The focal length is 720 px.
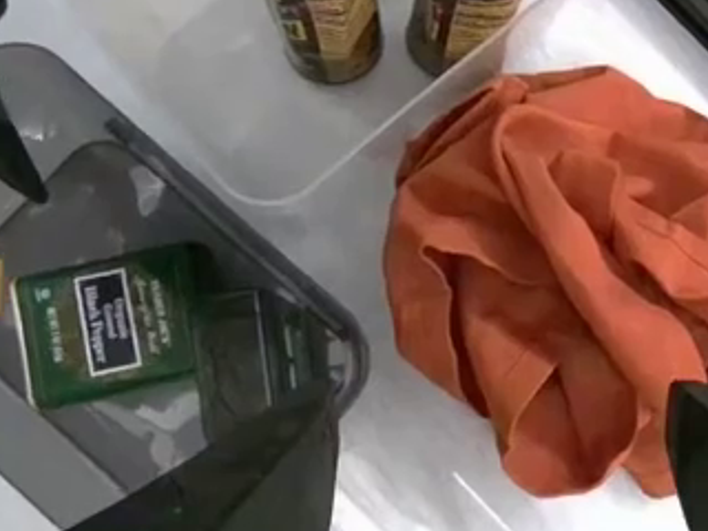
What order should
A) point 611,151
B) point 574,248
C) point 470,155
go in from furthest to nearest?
point 611,151 → point 470,155 → point 574,248

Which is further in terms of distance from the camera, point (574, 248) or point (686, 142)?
point (686, 142)

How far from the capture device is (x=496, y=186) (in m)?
0.294

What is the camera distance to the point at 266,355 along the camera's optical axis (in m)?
0.350

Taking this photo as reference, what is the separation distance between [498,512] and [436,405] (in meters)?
0.058

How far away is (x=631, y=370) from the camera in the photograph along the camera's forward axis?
10.91 inches

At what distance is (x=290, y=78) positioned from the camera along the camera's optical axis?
370mm

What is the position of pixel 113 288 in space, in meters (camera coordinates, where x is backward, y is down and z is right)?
(-0.324, 0.010, -0.102)

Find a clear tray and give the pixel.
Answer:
[167,65]

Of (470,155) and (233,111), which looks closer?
(470,155)

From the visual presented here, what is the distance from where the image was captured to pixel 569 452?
0.298 meters

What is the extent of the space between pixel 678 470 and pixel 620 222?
22.1 centimetres

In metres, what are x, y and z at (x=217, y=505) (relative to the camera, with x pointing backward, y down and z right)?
(-0.068, 0.023, -0.013)

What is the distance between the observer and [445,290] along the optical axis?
292mm

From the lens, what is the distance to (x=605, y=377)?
0.982ft

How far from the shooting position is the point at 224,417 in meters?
0.329

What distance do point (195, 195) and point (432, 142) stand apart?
0.122 m

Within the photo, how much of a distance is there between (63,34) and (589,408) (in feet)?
1.031

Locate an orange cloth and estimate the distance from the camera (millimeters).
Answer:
(607, 264), 298 millimeters
